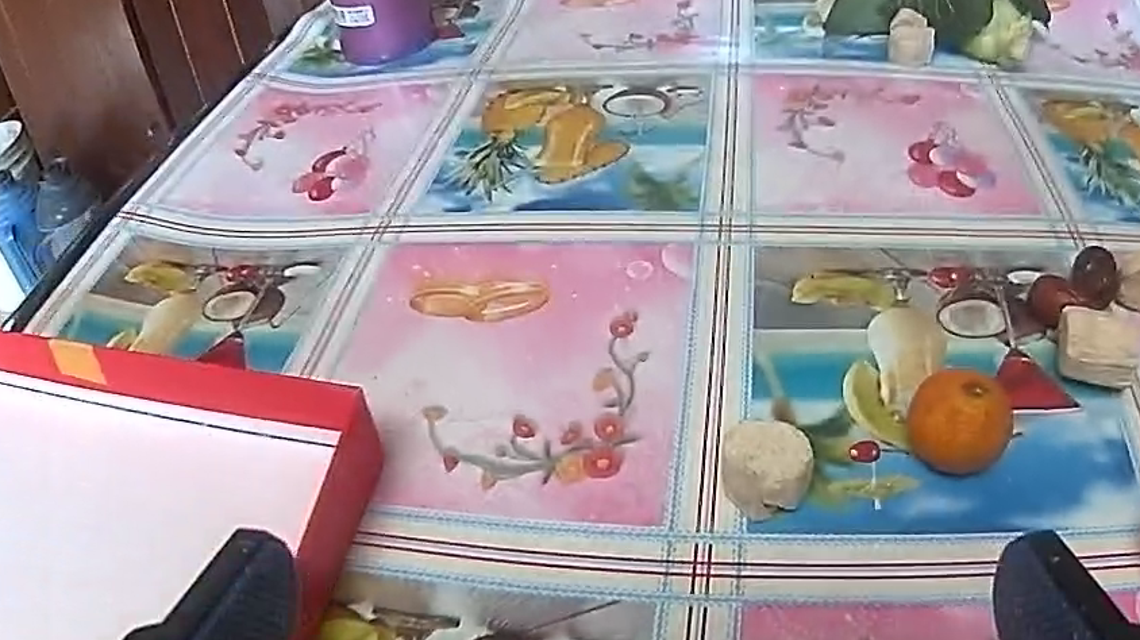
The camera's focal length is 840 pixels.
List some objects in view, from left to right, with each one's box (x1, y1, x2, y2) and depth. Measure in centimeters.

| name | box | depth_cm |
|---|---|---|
| beige tofu cube | [719, 420, 814, 521] | 21.9 |
| orange fruit | [906, 367, 1014, 475] | 21.7 |
| dark red date | [1028, 274, 1087, 329] | 26.6 |
| beige tofu cube | [1056, 305, 1139, 389] | 23.6 |

